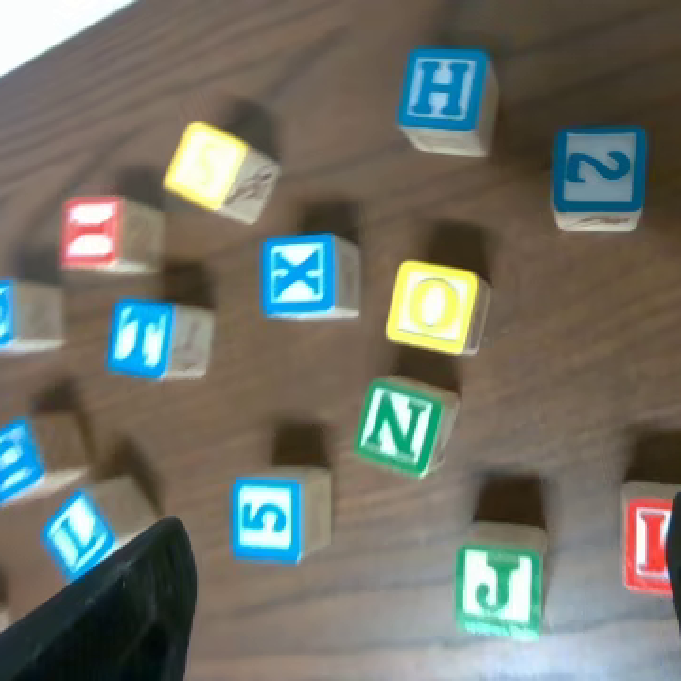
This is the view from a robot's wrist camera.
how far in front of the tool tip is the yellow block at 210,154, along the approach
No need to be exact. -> 19cm in the pointing direction.
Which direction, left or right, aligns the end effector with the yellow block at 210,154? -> Left!
